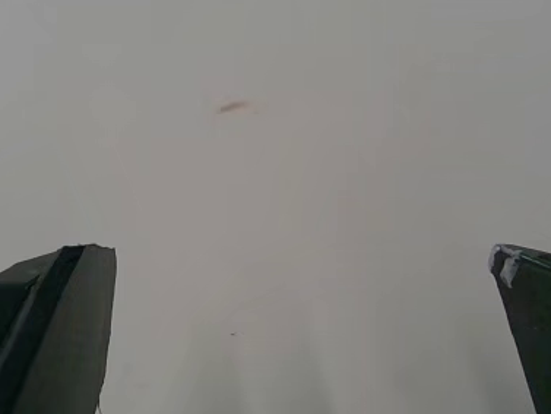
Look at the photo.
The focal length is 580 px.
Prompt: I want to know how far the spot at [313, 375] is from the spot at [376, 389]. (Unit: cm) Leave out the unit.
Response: 1.7

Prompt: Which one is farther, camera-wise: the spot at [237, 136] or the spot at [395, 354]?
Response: spot at [237, 136]

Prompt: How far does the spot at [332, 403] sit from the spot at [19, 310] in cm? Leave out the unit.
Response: 10.3

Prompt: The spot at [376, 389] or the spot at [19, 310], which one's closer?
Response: spot at [19, 310]

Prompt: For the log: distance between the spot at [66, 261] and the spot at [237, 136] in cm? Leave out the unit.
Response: 13.6

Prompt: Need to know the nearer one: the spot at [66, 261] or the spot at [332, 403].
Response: spot at [66, 261]

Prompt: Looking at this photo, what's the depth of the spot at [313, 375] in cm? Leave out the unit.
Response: 15.5

